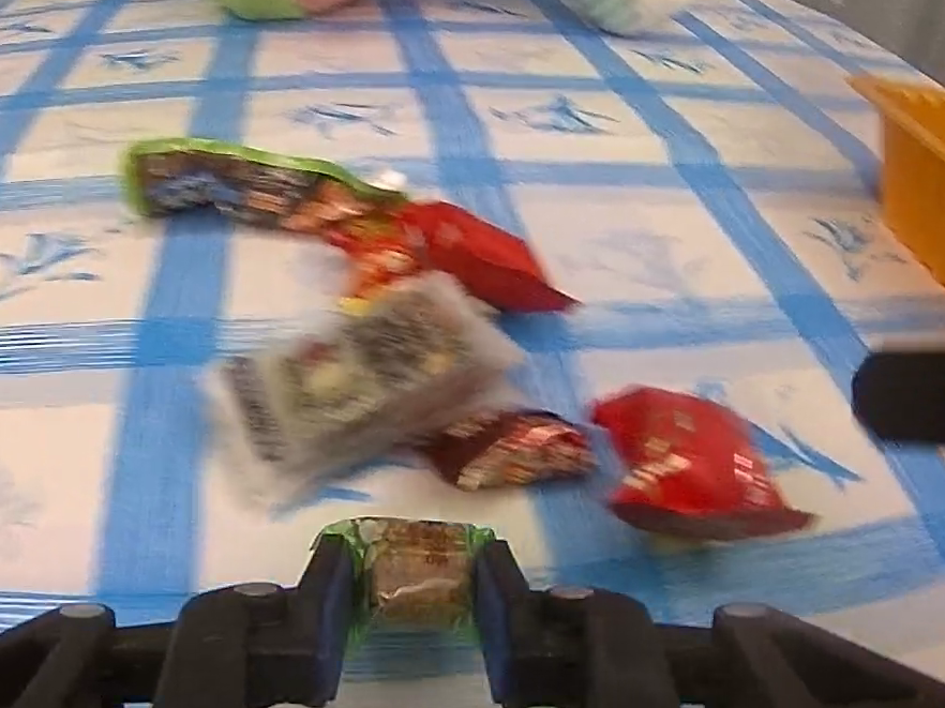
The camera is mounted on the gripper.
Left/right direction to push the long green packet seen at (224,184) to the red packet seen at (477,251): right.
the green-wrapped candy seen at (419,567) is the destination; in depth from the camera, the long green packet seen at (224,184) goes closer
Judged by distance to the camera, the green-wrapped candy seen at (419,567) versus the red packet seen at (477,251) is closer.
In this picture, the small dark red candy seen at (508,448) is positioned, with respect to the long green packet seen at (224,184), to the right.
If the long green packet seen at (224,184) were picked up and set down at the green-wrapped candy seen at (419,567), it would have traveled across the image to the right.
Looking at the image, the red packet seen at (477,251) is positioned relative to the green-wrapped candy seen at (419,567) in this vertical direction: up.
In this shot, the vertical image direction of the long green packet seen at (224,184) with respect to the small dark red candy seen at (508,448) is up.
